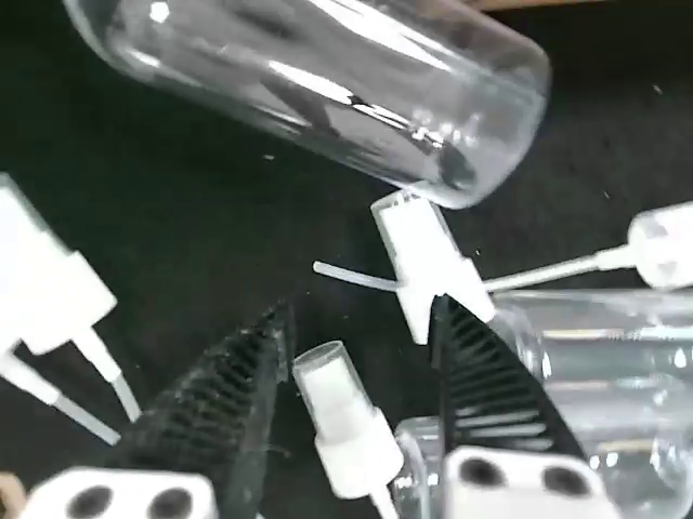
Q: Depth order question: does pixel (688, 170) come after pixel (130, 396) going away from the camera?
[A] Yes
[B] No
A: [A]
Q: whats closer to the camera pixel (16, 60) or pixel (91, 401)
[A] pixel (91, 401)
[B] pixel (16, 60)
A: [B]
Q: From where this photo was taken, how far away is pixel (646, 450)?
[A] 7.7 centimetres
[B] 36.2 centimetres
[C] 3.6 centimetres
[D] 16.7 centimetres
A: [D]
